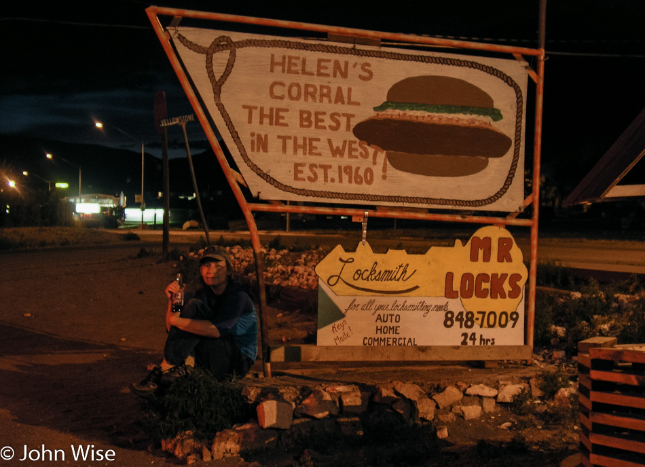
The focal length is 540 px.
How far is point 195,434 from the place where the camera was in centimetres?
448

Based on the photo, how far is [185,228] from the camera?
46.0m

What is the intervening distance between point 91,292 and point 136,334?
12.4 ft

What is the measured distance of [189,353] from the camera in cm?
463

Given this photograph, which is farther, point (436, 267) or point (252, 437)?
point (436, 267)

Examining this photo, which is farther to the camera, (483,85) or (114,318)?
(114,318)

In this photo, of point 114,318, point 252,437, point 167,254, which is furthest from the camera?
point 167,254

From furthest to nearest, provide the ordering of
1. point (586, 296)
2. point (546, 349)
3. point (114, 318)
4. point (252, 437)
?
1. point (114, 318)
2. point (586, 296)
3. point (546, 349)
4. point (252, 437)

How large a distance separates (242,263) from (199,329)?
9.10 metres

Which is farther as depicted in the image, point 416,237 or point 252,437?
point 416,237

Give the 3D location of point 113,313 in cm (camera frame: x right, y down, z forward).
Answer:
(-394, 150, 1022)

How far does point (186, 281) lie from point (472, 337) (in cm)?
856

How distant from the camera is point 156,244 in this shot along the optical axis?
25.3 meters

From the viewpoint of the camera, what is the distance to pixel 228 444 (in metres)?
4.41

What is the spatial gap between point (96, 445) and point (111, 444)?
119 millimetres

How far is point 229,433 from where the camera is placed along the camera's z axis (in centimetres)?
447

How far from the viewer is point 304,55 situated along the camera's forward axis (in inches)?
209

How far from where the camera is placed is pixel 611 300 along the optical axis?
8.19m

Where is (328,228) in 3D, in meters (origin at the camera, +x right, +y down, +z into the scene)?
(0.51, -0.40, 42.66)

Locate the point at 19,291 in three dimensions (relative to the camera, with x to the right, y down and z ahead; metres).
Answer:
(-6.44, 1.23, 11.55)

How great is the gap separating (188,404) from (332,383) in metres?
1.34

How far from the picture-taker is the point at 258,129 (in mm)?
5262

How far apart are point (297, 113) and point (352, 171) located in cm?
79
